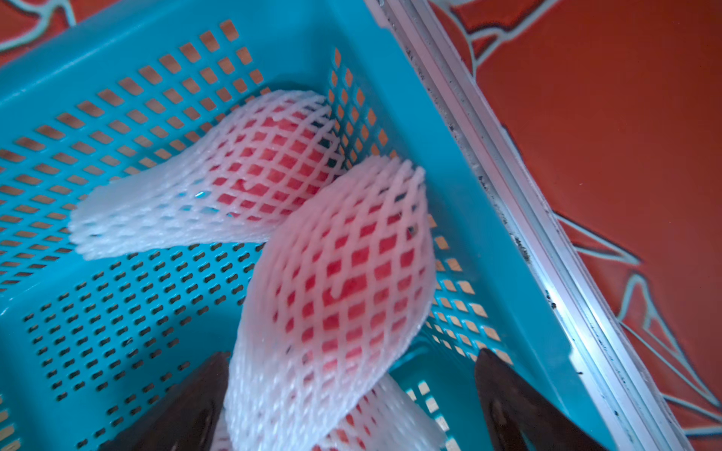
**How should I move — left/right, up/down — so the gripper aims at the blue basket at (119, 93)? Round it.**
left by 0.11 m / up by 0.08 m

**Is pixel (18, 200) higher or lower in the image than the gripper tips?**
higher

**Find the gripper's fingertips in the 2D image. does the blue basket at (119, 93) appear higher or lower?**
higher

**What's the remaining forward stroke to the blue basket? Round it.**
approx. 0.07 m

